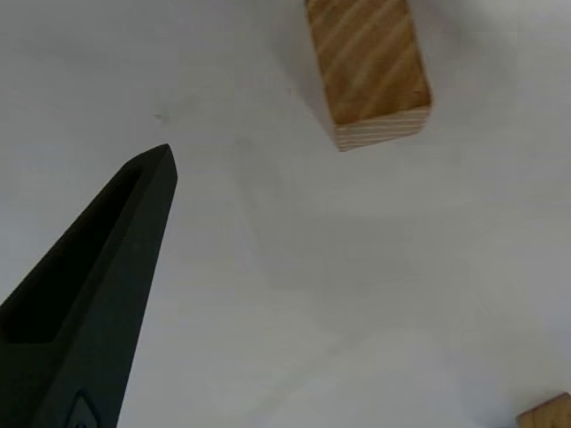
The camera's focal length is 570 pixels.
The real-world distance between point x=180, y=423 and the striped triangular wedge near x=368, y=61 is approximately 18.4 cm.
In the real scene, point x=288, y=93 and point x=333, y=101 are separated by 2.3 cm, point to point.
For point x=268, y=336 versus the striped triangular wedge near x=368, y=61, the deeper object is point x=268, y=336.
